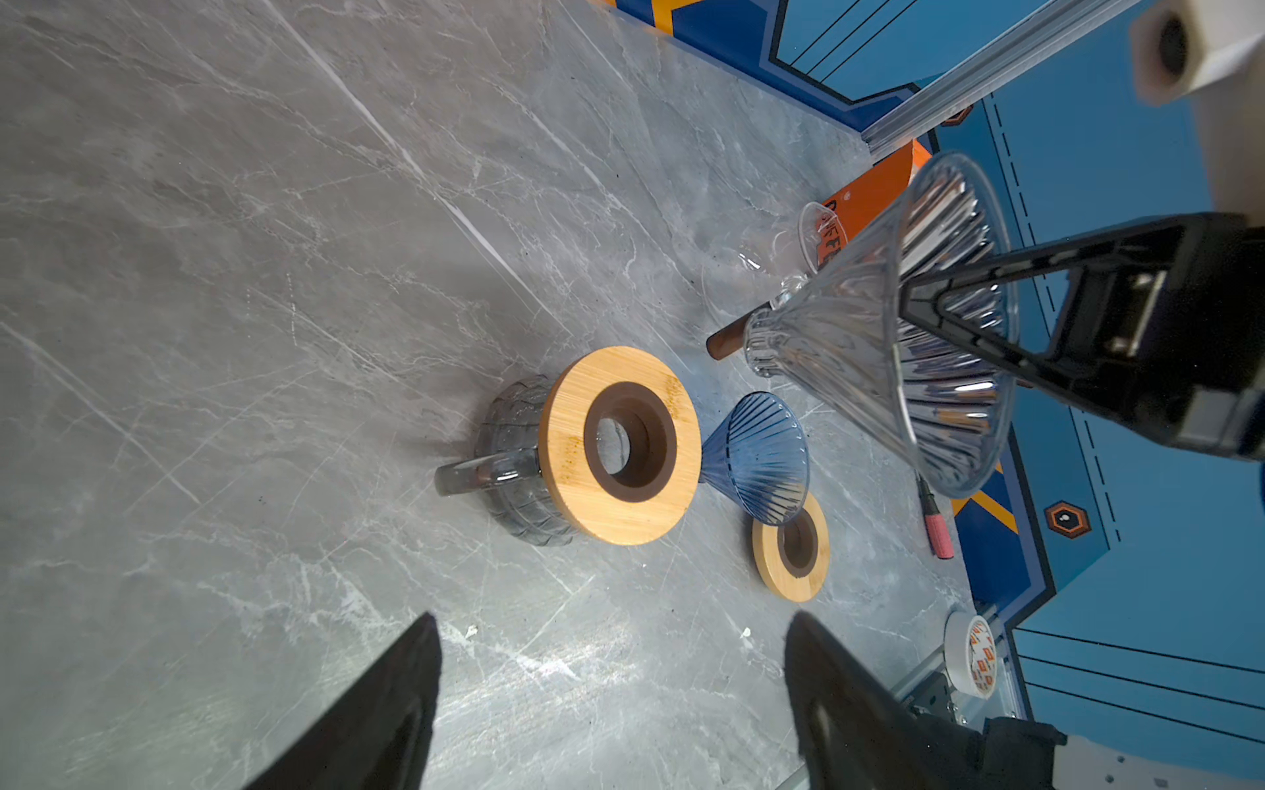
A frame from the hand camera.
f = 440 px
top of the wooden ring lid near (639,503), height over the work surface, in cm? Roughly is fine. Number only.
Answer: 11
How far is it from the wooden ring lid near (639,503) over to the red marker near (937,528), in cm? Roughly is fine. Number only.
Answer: 57
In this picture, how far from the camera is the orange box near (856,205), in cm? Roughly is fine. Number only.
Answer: 54
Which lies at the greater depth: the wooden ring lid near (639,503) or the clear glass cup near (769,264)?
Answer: clear glass cup
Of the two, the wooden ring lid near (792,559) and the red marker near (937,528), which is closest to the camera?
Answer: wooden ring lid
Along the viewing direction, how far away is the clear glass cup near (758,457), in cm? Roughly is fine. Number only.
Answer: 39
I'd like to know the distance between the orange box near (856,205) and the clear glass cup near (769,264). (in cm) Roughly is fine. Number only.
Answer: 14
